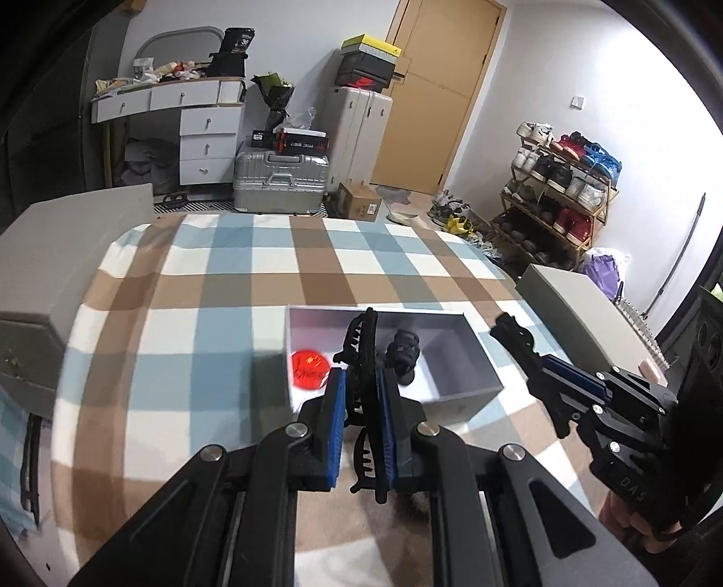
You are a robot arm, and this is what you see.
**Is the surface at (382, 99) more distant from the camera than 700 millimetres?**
yes

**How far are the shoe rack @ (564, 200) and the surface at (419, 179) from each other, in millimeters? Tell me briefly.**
Approximately 1324 millimetres.

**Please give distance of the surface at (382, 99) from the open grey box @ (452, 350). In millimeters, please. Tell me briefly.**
Approximately 1505 millimetres.

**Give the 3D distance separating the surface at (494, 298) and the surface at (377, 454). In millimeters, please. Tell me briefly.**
Around 418 millimetres.

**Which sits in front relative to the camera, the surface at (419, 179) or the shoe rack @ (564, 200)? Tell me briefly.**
Going with the shoe rack @ (564, 200).

